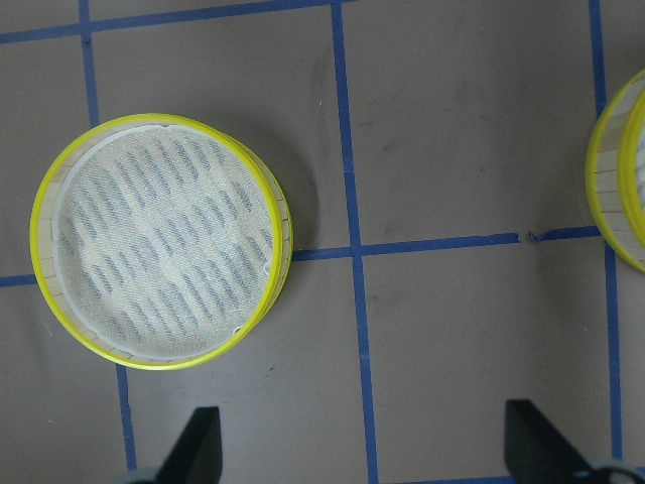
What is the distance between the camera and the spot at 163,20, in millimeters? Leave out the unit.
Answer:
443
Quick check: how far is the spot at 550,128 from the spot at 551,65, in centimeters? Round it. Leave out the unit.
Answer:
6
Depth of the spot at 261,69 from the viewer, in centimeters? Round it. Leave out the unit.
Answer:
44
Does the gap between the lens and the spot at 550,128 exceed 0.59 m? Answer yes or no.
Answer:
No.
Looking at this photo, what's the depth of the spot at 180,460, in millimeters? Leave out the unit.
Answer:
113
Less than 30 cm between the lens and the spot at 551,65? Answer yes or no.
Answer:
No.
